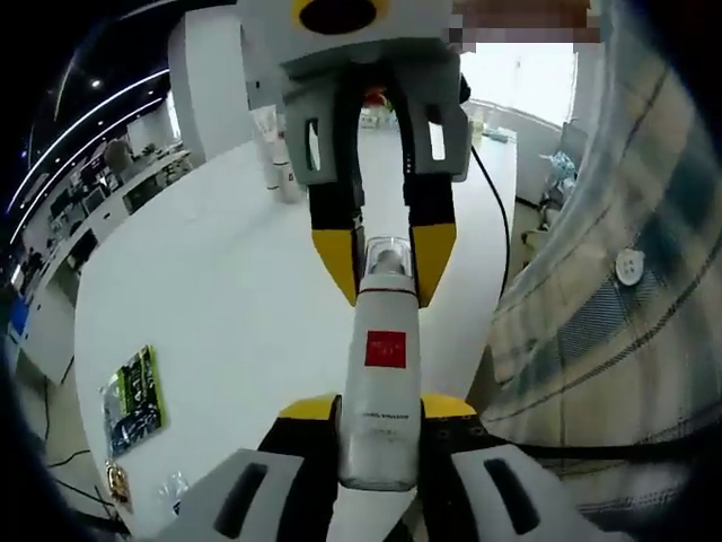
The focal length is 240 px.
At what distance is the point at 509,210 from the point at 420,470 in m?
0.444

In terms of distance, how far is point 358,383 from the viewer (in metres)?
0.084

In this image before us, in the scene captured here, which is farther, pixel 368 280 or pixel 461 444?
pixel 368 280

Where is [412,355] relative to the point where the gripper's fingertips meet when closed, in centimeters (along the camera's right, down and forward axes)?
(1.9, -2.3, -3.3)

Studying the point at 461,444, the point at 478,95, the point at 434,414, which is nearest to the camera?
the point at 461,444

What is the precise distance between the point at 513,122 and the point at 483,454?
238.6 cm

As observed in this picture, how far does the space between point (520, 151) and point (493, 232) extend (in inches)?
82.00

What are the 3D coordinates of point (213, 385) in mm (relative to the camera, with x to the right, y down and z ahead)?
(-155, 97, 182)

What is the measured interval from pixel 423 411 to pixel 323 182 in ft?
0.356

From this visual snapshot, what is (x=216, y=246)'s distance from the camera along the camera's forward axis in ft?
1.076

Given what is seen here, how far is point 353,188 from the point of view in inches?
4.21

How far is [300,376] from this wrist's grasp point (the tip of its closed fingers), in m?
0.096

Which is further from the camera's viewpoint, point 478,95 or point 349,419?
point 478,95

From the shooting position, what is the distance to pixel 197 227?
1.247 ft

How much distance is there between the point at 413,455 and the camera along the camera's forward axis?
6.6 cm

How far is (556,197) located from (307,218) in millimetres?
1527

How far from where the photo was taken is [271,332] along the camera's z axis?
225mm

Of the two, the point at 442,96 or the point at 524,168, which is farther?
the point at 524,168

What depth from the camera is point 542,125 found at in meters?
1.325

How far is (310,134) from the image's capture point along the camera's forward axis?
0.313 feet

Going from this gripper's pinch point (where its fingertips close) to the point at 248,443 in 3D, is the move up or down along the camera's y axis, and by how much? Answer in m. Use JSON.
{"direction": "down", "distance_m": 0.081}

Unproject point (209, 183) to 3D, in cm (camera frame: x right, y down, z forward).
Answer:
(-50.0, -31.7, 55.7)

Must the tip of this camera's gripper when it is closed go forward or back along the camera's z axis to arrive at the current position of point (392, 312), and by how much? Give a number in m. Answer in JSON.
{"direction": "back", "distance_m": 0.021}

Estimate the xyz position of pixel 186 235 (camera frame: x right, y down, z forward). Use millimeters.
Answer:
(-373, -103, 366)

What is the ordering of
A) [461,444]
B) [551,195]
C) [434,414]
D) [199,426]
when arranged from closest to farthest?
[461,444], [434,414], [199,426], [551,195]

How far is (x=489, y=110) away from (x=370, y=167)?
76.10 inches

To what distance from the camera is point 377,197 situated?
1.313 ft
